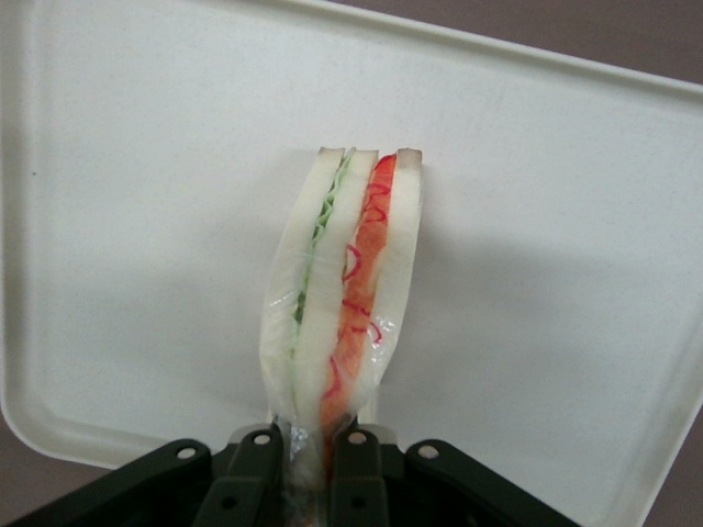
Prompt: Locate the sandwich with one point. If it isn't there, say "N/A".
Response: column 341, row 296

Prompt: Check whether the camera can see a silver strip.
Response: No

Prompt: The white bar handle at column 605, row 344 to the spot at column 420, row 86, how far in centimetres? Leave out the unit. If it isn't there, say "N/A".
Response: N/A

